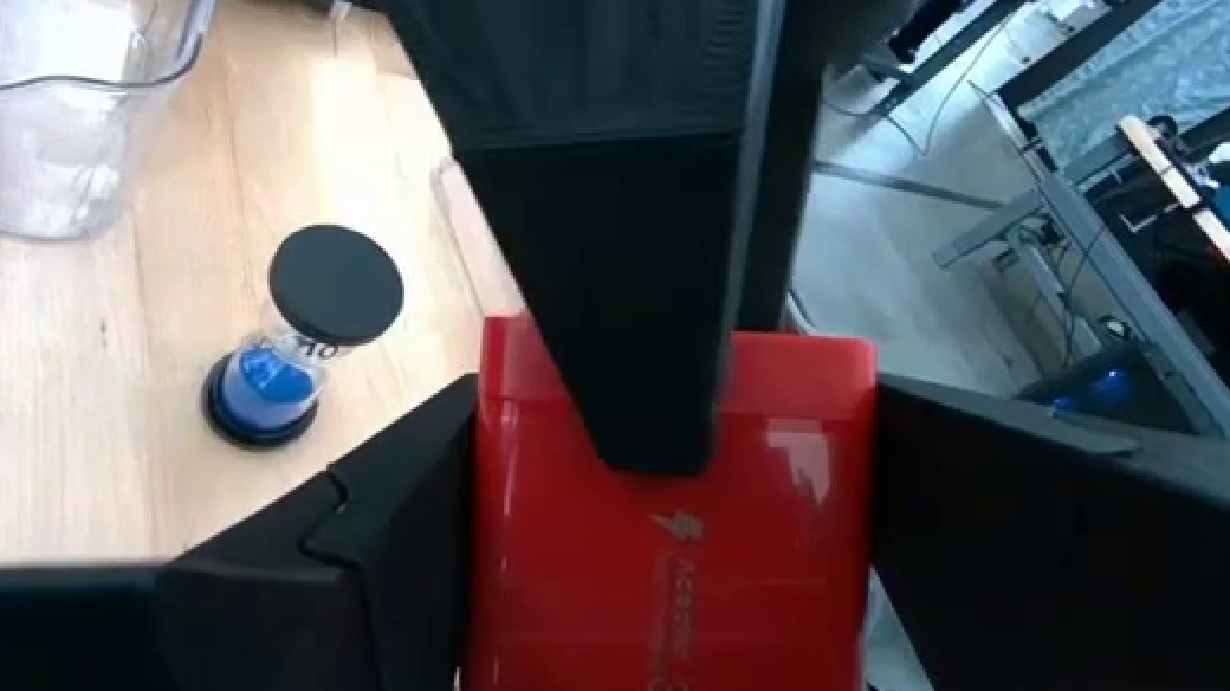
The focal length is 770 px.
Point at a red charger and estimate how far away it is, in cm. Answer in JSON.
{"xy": [670, 590], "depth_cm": 8.3}
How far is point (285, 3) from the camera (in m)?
0.475
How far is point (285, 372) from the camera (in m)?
0.307
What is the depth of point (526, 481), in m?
0.084
